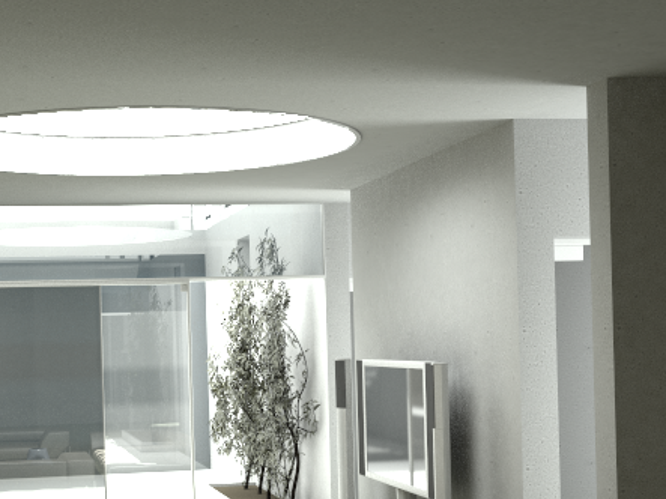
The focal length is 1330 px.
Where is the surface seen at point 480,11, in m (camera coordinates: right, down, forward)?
(0.49, -0.79, 4.58)

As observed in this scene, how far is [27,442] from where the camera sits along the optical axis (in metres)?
9.97

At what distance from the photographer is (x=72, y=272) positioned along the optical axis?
401 inches

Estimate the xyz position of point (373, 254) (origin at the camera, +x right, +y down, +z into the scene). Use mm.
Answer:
(279, 40, 9348)

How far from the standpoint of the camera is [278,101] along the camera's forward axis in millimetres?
6122

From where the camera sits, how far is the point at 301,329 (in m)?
11.5

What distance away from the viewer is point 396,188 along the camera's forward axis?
29.0 ft

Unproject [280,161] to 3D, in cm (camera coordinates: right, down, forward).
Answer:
(-33, -54, 824)

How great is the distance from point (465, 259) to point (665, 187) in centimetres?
182

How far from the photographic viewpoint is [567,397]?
277 inches

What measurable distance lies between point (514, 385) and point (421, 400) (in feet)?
2.87

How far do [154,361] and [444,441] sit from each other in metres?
3.80

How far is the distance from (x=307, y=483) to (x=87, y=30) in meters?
7.33

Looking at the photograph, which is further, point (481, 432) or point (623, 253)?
point (481, 432)

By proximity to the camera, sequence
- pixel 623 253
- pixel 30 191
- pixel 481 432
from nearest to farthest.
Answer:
1. pixel 623 253
2. pixel 481 432
3. pixel 30 191

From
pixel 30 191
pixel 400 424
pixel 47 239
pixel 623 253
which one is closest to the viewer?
pixel 623 253

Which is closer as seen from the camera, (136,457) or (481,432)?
(481,432)

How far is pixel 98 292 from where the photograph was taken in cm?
1019

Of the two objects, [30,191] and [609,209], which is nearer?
[609,209]

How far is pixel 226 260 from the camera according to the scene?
34.4ft

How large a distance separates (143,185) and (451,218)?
8.00ft

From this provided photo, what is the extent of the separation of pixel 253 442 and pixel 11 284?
294 centimetres

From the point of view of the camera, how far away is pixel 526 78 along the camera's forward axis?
5.82 meters
